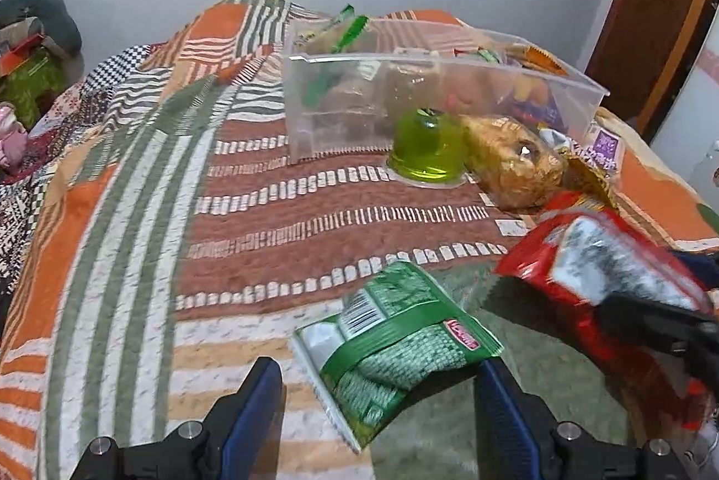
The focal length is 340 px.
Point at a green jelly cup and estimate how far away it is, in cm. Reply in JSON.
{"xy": [428, 149], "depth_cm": 19.3}
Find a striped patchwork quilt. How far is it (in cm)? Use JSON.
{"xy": [133, 249], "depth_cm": 16.5}
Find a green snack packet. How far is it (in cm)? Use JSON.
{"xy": [392, 343], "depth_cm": 11.5}
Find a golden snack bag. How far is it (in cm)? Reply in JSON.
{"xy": [519, 166], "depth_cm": 17.4}
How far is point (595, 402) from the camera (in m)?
0.119
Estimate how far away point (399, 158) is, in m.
0.205
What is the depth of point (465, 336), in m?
0.120
